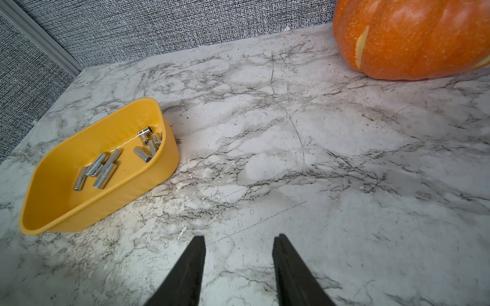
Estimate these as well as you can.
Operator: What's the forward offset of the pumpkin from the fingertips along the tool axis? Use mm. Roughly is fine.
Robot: 183 millimetres
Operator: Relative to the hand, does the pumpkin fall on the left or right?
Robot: right
